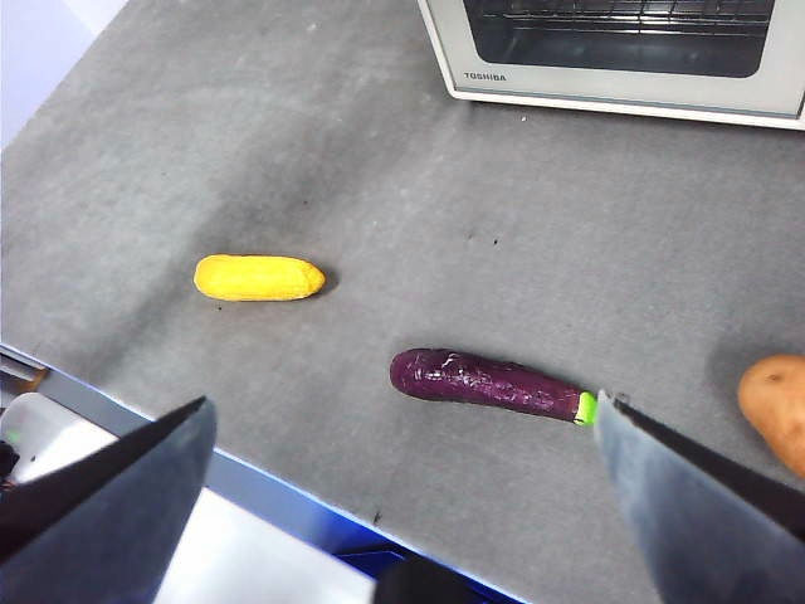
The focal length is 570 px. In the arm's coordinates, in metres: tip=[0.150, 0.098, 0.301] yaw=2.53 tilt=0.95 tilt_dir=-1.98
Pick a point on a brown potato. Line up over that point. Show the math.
Brown potato: pixel (776, 412)
Where the gripper would land: (525, 564)
Error right in the picture ≈ 0.156 m
Error up in the picture ≈ 0.070 m
Picture right, in the arm's axes = (cos(yaw), sin(yaw)) = (cos(2.53), sin(2.53)) = (-0.819, 0.574)
Picture up, in the arm's axes = (-sin(yaw), cos(yaw)) = (-0.574, -0.819)
Move = error right × picture right + error up × picture up = 0.156 × (-0.819, 0.574) + 0.070 × (-0.574, -0.819) = (-0.168, 0.032) m
New position = tip + move = (0.150, 0.098) + (-0.168, 0.032) = (-0.018, 0.130) m
Distance to move = √((-0.168)² + 0.032²) = 0.171 m
Lined up before moving (within 0.02 m)? 0.171 ≥ 0.02, so no
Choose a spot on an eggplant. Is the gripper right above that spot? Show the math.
Eggplant: pixel (486, 383)
Where the gripper would land: (525, 564)
Error right in the picture ≈ -0.013 m
Error up in the picture ≈ 0.112 m
Picture right, in the arm's axes = (cos(yaw), sin(yaw)) = (cos(2.53), sin(2.53)) = (-0.819, 0.574)
Picture up, in the arm's axes = (-sin(yaw), cos(yaw)) = (-0.574, -0.819)
Move = error right × picture right + error up × picture up = -0.013 × (-0.819, 0.574) + 0.112 × (-0.574, -0.819) = (-0.054, -0.099) m
New position = tip + move = (0.150, 0.098) + (-0.054, -0.099) = (0.096, -0.001) m
Distance to move = √((-0.054)² + (-0.099)²) = 0.113 m
Lined up (within 0.02 m)? 0.113 ≥ 0.02, so no
